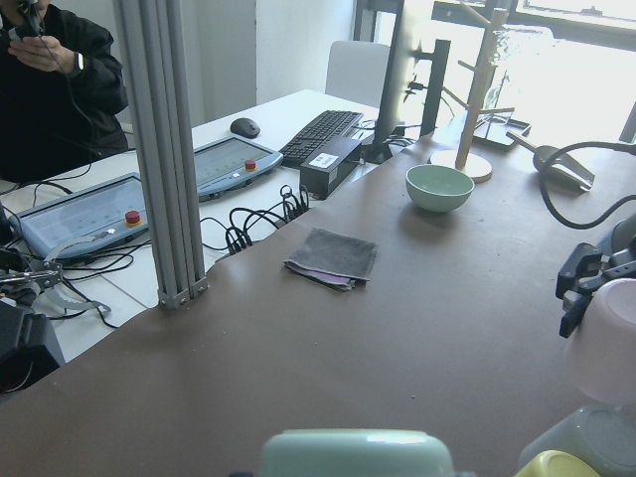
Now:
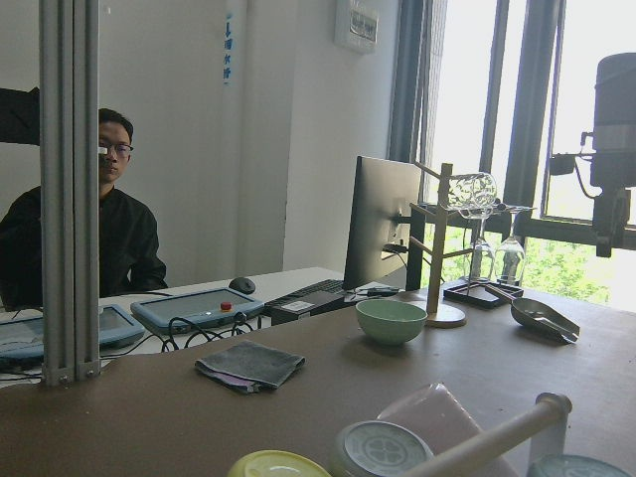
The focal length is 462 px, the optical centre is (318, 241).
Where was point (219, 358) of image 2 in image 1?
[304, 253]
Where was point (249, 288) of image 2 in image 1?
[254, 131]
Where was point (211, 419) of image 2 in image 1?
[330, 323]
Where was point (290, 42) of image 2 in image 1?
out of view
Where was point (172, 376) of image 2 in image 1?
[270, 278]
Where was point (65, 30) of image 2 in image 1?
out of view
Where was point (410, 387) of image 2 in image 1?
[474, 262]
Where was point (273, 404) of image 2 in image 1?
[373, 298]
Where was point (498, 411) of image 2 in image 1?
[551, 281]
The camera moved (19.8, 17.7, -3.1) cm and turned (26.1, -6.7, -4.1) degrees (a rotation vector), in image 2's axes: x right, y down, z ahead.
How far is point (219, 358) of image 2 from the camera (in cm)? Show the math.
Same point in image 1: (304, 253)
Lens distortion: small
With the camera's turn undone = (304, 253) rotated by (-26.1, 6.7, 4.1) degrees = (351, 484)
Parallax in x = 351 - 219 = 132 px
Pixels from centre = 351 - 318 = 33 px
Depth = (focal length * move right - pixels from centre * move ahead) / parallax = (462 * 19.8 - 33 * (-3.1)) / 132 = (9147.6 - (-102.3)) / 132 = 9249.9 / 132 = 70.1 cm
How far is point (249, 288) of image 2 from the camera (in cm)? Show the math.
Same point in image 1: (254, 131)
Lens distortion: small
With the camera's turn undone = (254, 131) rotated by (-26.1, 6.7, 4.1) degrees = (310, 343)
Parallax in x = 310 - 249 = 61 px
Pixels from centre = 310 - 318 = -8 px
Depth = (focal length * move right - pixels from centre * move ahead) / parallax = (462 * 19.8 - (-8) * (-3.1)) / 61 = (9147.6 - 24.8) / 61 = 9122.8 / 61 = 149.6 cm
